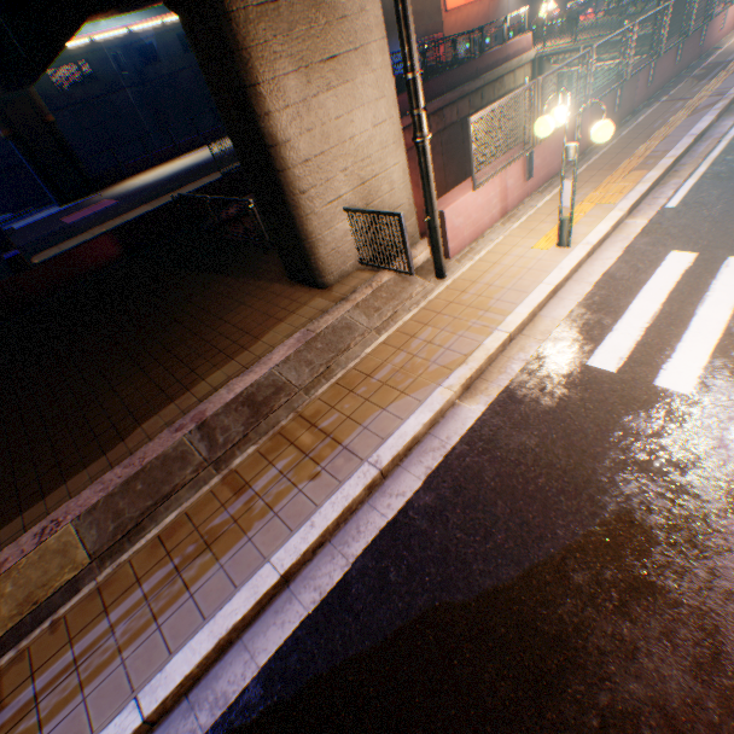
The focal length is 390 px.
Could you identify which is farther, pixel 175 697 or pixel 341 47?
pixel 341 47

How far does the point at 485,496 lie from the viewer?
13.6 ft

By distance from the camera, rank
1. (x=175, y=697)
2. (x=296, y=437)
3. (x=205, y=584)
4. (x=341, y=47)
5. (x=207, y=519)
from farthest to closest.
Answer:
(x=341, y=47) → (x=296, y=437) → (x=207, y=519) → (x=205, y=584) → (x=175, y=697)

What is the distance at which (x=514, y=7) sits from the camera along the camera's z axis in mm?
34043

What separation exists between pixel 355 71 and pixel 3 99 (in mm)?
28583

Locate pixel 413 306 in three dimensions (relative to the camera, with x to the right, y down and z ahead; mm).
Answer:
(809, -1067, 6818)

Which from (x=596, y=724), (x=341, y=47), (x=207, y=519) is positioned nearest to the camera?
(x=596, y=724)

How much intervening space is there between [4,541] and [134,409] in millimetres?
2255

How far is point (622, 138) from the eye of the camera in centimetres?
1030

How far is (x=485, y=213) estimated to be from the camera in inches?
315

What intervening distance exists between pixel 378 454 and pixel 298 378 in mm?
1972

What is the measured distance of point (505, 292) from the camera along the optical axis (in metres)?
6.46

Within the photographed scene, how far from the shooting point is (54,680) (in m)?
3.59

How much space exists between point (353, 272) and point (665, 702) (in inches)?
284

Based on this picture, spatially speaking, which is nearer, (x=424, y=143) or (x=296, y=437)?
(x=296, y=437)

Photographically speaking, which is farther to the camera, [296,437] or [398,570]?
[296,437]

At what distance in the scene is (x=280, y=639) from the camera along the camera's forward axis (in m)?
3.58

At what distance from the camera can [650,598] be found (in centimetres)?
317

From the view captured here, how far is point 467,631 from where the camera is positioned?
3.29m

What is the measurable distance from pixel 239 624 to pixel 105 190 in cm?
3464

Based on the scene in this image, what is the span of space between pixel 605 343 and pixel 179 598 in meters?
6.02

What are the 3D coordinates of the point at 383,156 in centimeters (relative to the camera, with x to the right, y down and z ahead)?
(31, -411, 758)

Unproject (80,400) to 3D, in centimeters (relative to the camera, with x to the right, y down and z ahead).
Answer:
(-524, 61, 695)
